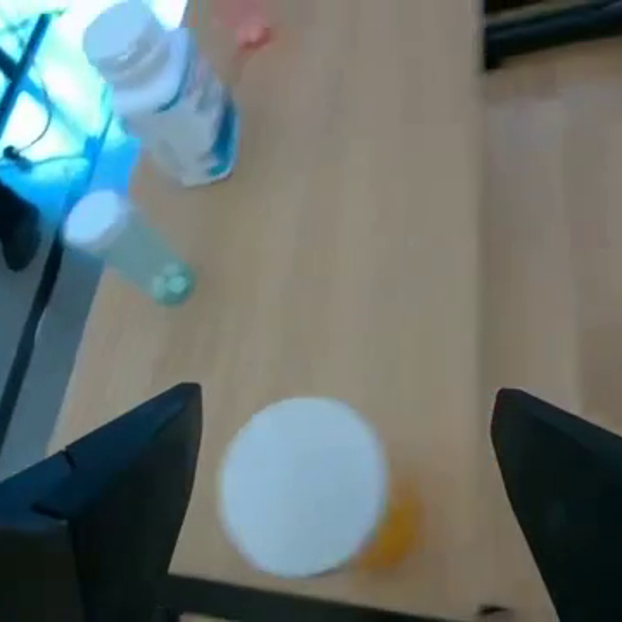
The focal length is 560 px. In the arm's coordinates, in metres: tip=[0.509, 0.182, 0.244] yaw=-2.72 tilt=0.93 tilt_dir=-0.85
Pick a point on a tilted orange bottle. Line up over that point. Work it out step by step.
Tilted orange bottle: at (303, 488)
Spot straight below the gripper: (440, 508)
Offset right in the picture ≈ -0.023 m
Offset up in the picture ≈ -0.006 m, after correcting for the viewing angle (in raw pixels, the point is above the landing spot)
Picture right, in the arm's axes = (cos(yaw), sin(yaw)) = (cos(-2.72), sin(-2.72)) = (-0.912, -0.409)
Picture up, in the arm's axes = (-sin(yaw), cos(yaw)) = (0.409, -0.912)
Move = offset right * picture right + offset up * picture up = -0.023 * (-0.912, -0.409) + (-0.006) * (0.409, -0.912) = (0.019, 0.015) m
New position = tip + move = (0.509, 0.182) + (0.019, 0.015) = (0.528, 0.197) m
Distance to move = sqrt(0.019^2 + 0.015^2) = 0.024 m
Lined up already (within 0.02 m)? 0.024 >= 0.02, so no
